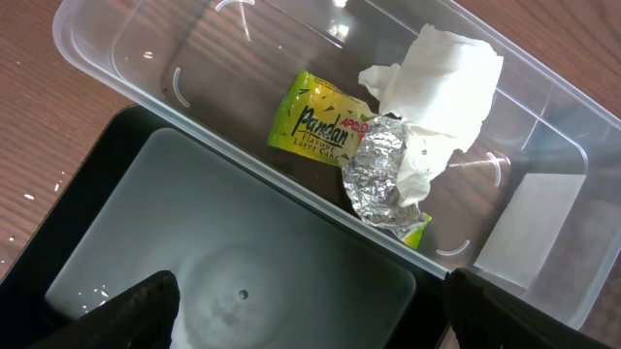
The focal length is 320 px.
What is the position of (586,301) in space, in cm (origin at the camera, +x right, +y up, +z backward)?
(15.7, -7.2, -17.9)

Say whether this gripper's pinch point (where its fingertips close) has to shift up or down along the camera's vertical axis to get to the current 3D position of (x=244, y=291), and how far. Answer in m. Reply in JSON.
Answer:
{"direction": "down", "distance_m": 0.056}

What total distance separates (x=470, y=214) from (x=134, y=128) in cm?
27.4

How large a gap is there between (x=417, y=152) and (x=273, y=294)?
155 mm

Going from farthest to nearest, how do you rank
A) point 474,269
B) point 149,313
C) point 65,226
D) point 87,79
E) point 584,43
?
point 584,43
point 474,269
point 87,79
point 65,226
point 149,313

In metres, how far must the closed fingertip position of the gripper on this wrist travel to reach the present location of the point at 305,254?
0.158

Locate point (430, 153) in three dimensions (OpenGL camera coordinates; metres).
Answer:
(0.087, 0.016, -0.235)

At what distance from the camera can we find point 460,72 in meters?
0.182

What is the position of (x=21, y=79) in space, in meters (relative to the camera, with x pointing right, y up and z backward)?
(-0.211, 0.070, -0.226)

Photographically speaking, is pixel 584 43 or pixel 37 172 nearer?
pixel 37 172

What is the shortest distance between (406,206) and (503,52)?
4.51 inches

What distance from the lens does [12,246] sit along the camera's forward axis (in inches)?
8.77

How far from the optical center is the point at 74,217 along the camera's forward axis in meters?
0.211

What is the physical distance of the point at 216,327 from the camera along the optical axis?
0.790ft

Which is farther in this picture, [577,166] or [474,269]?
[474,269]

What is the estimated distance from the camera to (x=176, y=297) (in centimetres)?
9.6

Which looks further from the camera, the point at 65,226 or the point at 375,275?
the point at 375,275

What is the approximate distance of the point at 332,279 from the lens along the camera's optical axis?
0.253 metres

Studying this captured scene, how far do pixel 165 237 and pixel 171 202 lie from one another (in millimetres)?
27

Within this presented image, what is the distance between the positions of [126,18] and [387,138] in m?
0.183

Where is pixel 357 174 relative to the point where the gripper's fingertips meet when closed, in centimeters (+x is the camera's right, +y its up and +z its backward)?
(3.4, 3.4, -13.9)

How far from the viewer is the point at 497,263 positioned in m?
0.241

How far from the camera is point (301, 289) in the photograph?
9.83 inches

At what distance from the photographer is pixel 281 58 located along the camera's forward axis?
0.822ft

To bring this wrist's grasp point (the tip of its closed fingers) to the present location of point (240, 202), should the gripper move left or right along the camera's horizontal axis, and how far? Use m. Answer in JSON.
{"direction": "left", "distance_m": 0.055}

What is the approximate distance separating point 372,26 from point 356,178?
131 mm

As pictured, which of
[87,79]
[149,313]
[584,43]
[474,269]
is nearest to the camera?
[149,313]
